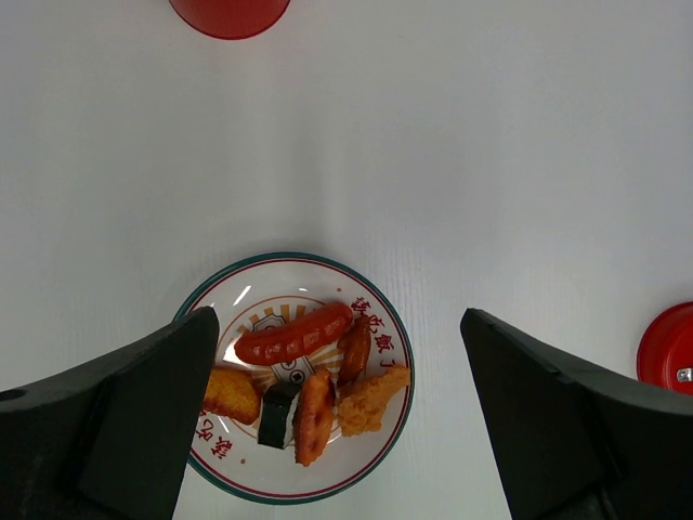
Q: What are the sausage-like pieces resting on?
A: They are resting on a round plate with printed designs.
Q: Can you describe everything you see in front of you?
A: I see a pale tabletop with a round, patterned plate holding several pieces of food, including sausage-like and fried-looking items. Two red objects are partly in view, one at the top edge and one at the right edge. The dark fingers of my gripper reach in from the lower left and lower right.
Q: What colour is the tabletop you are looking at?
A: The tabletop is a pale greyish white.
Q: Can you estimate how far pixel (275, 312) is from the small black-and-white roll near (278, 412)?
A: 79 millimeters.
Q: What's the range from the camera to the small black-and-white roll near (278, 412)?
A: 303 millimeters.
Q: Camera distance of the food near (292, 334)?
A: 321 millimeters.
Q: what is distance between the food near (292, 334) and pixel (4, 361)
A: 230 millimeters.
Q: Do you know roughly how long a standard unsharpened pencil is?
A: A standard unsharpened pencil is about 19 centimetres long.
